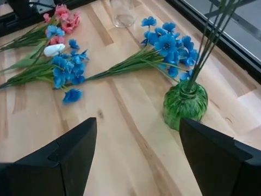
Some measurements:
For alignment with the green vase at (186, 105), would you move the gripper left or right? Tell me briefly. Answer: Easy: right.
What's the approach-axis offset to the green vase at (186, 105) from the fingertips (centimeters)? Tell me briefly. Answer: Something like 12.9 cm.
